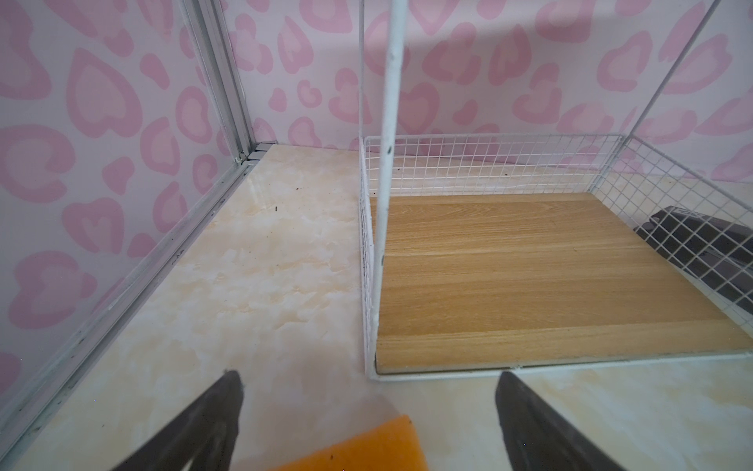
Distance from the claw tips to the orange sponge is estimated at 3 inches.
